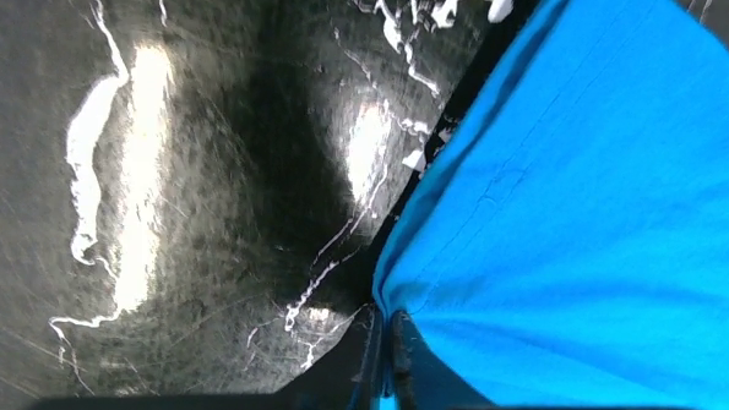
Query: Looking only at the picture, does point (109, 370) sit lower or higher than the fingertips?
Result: lower
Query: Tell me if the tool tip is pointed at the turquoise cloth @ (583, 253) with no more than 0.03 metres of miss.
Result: no
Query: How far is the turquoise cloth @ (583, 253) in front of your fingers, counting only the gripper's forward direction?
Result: approximately 0.017 metres
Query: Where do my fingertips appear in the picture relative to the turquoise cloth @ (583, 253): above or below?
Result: below
